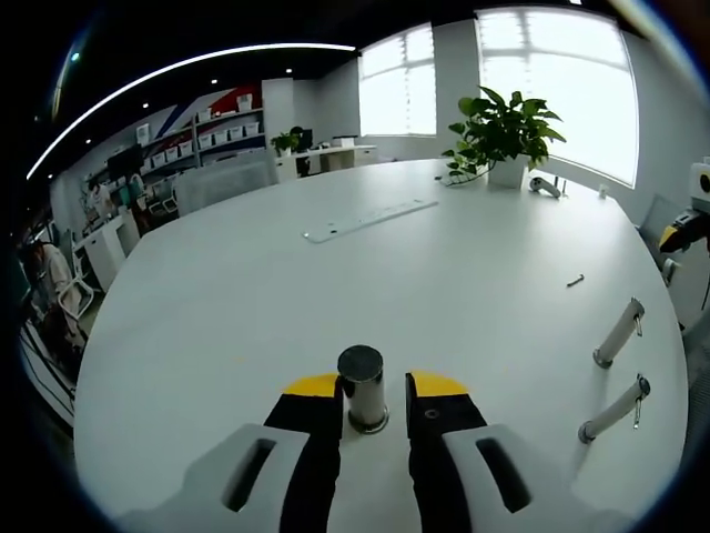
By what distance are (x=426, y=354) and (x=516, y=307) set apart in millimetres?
113

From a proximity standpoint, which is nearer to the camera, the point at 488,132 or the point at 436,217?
the point at 436,217

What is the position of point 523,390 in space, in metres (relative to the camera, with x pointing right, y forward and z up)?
(0.110, 0.127, -0.086)

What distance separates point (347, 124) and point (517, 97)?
4124 mm

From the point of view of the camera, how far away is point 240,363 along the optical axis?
160mm

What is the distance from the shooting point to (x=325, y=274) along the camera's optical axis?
0.265 metres

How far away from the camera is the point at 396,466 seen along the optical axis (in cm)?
9.8

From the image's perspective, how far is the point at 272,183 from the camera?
82.8 centimetres

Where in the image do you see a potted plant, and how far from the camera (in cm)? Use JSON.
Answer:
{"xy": [500, 128], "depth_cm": 55.7}

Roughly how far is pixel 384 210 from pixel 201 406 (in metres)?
0.424

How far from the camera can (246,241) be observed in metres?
0.363

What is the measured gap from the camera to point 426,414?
0.073m

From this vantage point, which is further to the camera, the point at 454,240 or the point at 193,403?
the point at 454,240

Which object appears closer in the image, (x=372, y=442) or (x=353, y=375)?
(x=353, y=375)

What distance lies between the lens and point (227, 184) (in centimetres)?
72.9

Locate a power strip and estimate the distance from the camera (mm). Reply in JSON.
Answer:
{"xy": [366, 218], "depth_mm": 415}

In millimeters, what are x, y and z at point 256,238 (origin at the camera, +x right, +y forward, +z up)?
(-198, 371, 57)

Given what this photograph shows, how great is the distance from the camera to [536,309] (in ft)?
0.641

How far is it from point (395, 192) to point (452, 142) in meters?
2.467

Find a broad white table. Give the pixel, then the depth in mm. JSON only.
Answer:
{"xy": [276, 289], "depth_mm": 244}
